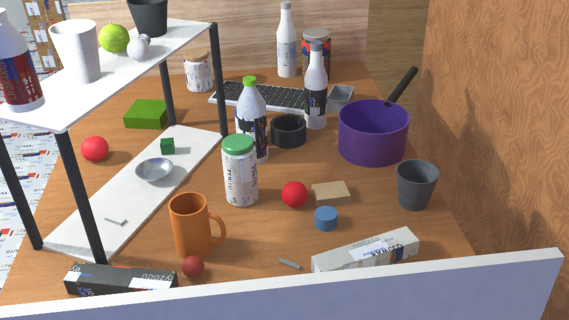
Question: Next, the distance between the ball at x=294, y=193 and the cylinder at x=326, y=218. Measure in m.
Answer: 0.089m.

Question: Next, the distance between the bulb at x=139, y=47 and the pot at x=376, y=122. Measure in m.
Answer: 0.635m.

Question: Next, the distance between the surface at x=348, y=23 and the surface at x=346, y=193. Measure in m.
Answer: 0.746m.

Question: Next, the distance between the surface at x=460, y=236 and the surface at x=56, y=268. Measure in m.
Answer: 0.789m.

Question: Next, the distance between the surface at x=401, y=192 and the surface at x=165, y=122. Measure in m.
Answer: 0.688m.

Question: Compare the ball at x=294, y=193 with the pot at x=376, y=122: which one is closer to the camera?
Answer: The ball.

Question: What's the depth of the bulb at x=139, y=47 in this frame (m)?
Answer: 1.007m.

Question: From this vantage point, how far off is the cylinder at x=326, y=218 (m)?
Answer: 1.048m.

